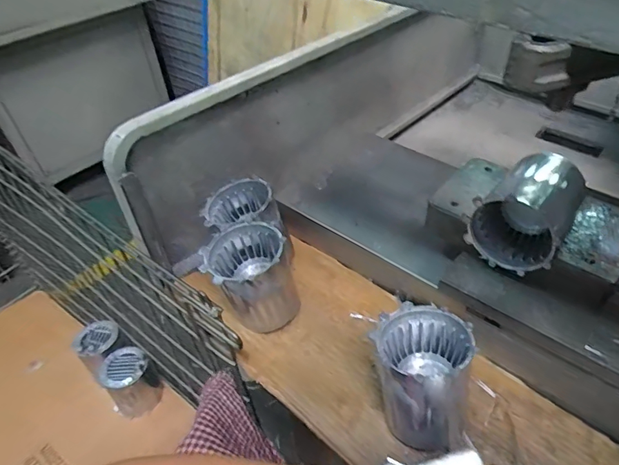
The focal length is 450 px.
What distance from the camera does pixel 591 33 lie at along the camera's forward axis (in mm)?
234

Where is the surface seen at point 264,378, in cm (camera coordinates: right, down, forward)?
(-5.2, 17.2, 52.9)

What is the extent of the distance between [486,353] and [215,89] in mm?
476

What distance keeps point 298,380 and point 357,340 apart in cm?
9.3

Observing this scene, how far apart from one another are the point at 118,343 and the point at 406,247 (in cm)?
64.8

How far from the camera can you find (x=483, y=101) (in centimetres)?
115.7

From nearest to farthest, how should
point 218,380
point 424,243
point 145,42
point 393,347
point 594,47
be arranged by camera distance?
point 594,47
point 393,347
point 218,380
point 424,243
point 145,42

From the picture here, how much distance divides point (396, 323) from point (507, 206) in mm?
189

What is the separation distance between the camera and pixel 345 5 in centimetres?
146.7

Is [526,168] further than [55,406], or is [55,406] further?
[55,406]

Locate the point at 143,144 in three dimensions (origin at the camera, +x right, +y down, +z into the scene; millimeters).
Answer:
(-194, -103, 542)

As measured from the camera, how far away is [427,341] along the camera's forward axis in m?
0.471

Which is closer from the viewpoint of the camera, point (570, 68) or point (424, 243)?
point (570, 68)

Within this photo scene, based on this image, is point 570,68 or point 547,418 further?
point 547,418

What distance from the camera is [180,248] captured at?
690mm

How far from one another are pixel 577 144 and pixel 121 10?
178.1 cm

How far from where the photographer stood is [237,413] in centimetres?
49.9

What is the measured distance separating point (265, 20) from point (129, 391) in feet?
4.340

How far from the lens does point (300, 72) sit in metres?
0.694

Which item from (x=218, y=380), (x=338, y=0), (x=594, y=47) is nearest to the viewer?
(x=594, y=47)

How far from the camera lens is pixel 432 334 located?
1.533 ft

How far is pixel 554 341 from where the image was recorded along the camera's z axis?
441 mm

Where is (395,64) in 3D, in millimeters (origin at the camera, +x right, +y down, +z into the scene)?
(182, -349, 921)
